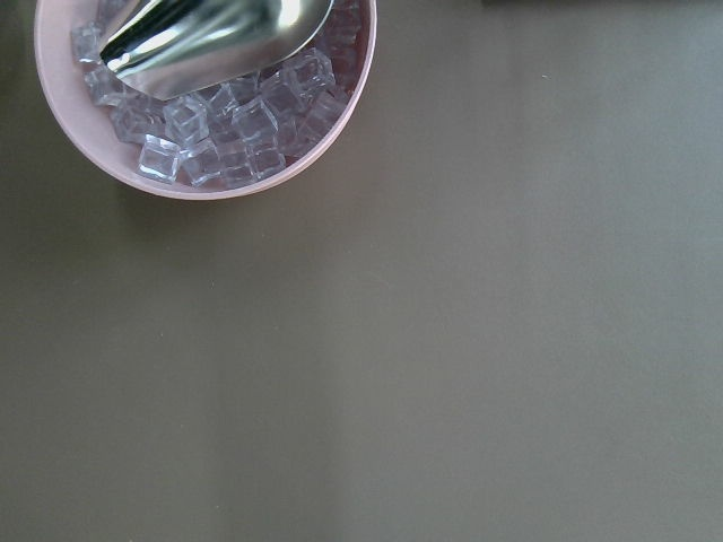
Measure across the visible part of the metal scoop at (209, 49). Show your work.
Real size ≈ 12.7 cm
Edges: (102, 49), (298, 49)
Size in the image = 298 - 102 = 196 px
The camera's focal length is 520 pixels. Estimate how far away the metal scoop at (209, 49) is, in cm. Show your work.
Depth = focal length × real size / size in the image = 520 × 12.7 / 196 = 33.7 cm
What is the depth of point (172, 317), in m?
0.400
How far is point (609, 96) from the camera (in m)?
0.391
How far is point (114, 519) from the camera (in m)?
0.398
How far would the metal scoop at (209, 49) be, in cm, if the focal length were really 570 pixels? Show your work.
Depth = focal length × real size / size in the image = 570 × 12.7 / 196 = 36.9 cm
